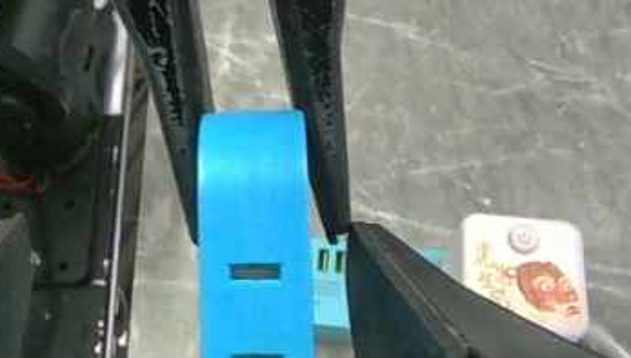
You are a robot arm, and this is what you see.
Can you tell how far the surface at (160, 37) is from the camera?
4.9 inches
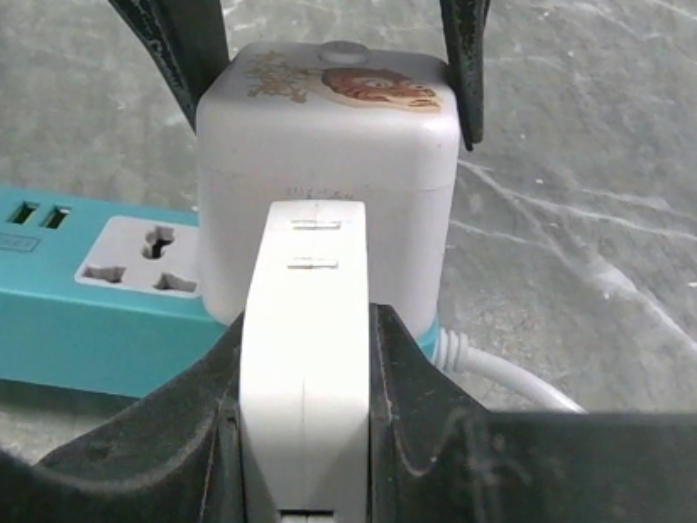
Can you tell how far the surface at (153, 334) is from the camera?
7.5 inches
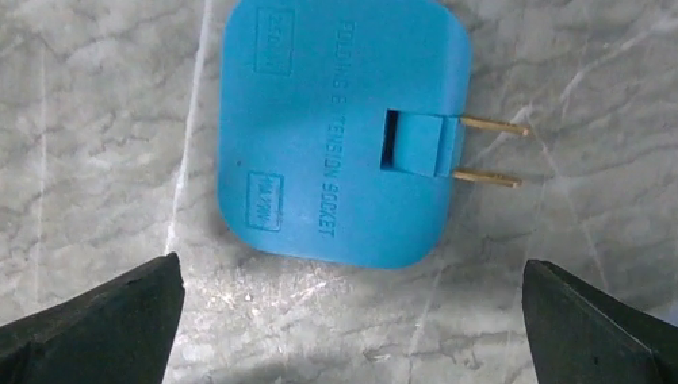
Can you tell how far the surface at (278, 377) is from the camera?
7.0 inches
